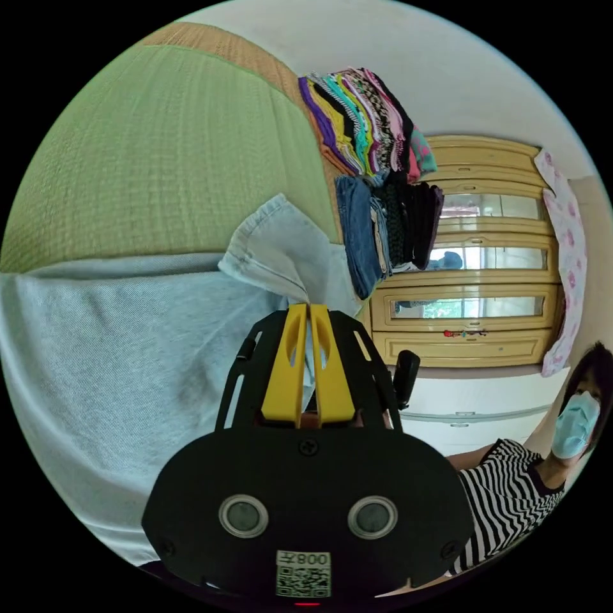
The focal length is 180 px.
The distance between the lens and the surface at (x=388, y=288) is 1.65 m.
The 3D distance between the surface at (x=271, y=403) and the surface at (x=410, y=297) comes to 1.81 m.
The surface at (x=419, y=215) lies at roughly 0.83 m from the camera.
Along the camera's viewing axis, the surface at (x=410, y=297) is 1.57 m out.
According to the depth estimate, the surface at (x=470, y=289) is 1.25 m from the camera.
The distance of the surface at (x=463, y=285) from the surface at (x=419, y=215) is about 0.94 m.
